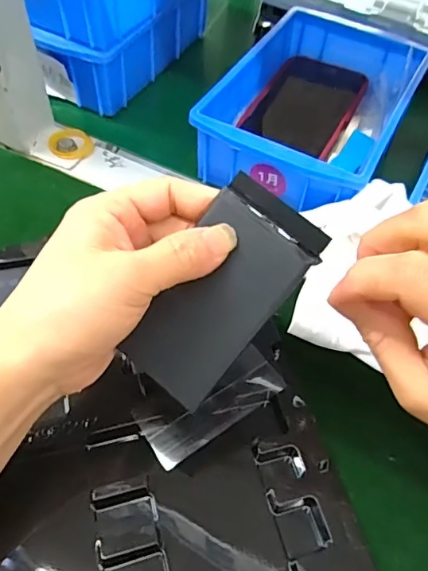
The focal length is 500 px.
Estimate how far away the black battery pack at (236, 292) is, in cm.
23.8
